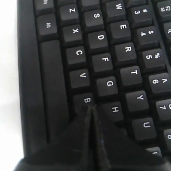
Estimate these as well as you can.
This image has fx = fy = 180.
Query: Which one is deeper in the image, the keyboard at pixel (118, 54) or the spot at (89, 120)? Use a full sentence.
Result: Of the spot at (89, 120) and the keyboard at pixel (118, 54), the more distant from the viewpoint is the keyboard at pixel (118, 54).
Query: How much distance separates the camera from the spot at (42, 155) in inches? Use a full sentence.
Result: The spot at (42, 155) sits 2.4 inches from the camera.
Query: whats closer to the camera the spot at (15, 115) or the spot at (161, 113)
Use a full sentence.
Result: Between the spot at (161, 113) and the spot at (15, 115), the nearer to the camera turns out to be the spot at (161, 113).
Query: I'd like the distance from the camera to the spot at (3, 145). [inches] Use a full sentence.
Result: The spot at (3, 145) appears at a camera distance of 5.7 inches.
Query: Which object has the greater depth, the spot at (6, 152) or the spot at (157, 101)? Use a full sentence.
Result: Between the spot at (6, 152) and the spot at (157, 101), the more distant from the lens is the spot at (6, 152).
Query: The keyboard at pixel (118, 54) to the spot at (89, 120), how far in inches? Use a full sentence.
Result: The distance of the keyboard at pixel (118, 54) from the spot at (89, 120) is about 2.4 inches.
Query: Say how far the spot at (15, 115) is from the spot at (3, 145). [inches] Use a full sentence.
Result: The segment joining the spot at (15, 115) and the spot at (3, 145) has a length of 1.0 inches.
